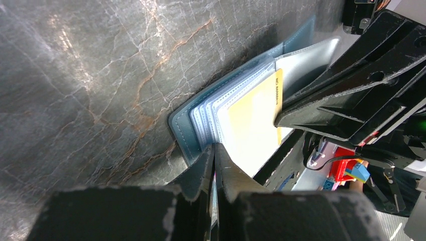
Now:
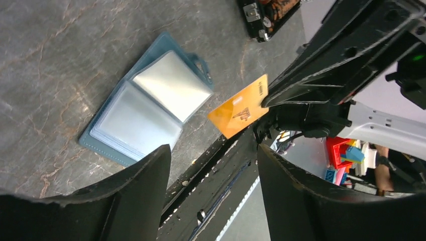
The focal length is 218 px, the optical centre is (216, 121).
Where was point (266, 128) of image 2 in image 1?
[316, 138]
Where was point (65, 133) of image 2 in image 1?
[136, 126]
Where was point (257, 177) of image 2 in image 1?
[290, 190]
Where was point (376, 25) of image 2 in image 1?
moved
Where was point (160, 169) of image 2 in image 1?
on the gripper
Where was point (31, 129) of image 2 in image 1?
[84, 112]
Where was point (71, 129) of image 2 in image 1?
[147, 118]
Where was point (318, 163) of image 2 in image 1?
[324, 174]
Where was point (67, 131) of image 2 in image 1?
[140, 121]
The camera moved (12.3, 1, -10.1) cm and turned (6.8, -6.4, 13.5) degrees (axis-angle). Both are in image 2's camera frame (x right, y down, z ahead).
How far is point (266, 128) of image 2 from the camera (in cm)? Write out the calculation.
Match in image 1: (316, 138)
Lens distortion: small
Corrected for the turn = (316, 138) rotated by (-6.8, 6.4, -13.5) degrees = (353, 137)
Shift in x = 353 − 266 = 87 px
Pixels from centre = 353 − 216 = 137 px
Depth = (focal length × move right − pixels from centre × move ahead) / shift = (218 × 12.3 − 137 × (-10.1)) / 87 = (2681.4 − (-1383.7)) / 87 = 4065.1 / 87 = 46.7 cm
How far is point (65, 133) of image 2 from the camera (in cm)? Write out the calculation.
Match in image 1: (136, 126)
Lens distortion: small
Corrected for the turn = (136, 126) rotated by (-6.8, 6.4, -13.5) degrees = (168, 167)
Shift in x = 168 − 65 = 103 px
Pixels from centre = 168 − 216 = -48 px
Depth = (focal length × move right − pixels from centre × move ahead) / shift = (218 × 12.3 − (-48) × (-10.1)) / 103 = (2681.4 − 484.8) / 103 = 2196.6 / 103 = 21.3 cm
